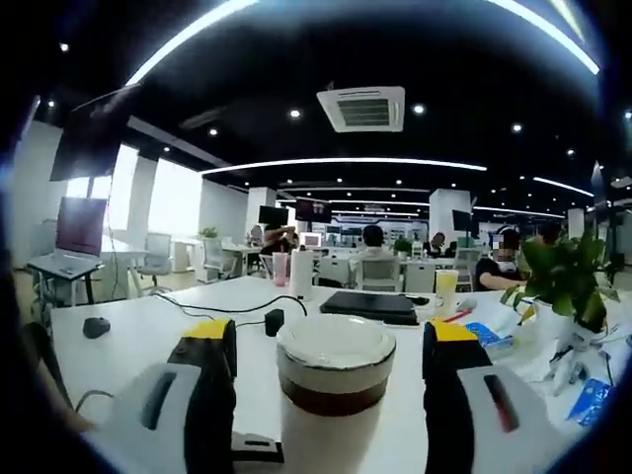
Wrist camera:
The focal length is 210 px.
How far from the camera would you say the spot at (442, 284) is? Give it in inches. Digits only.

23.9

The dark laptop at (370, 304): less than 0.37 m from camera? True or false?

False

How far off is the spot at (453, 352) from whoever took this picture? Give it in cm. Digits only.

6.6

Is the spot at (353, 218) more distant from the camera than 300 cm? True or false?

True

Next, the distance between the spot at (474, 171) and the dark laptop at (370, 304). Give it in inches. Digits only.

186.4

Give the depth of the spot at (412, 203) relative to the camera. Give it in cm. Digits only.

535.8

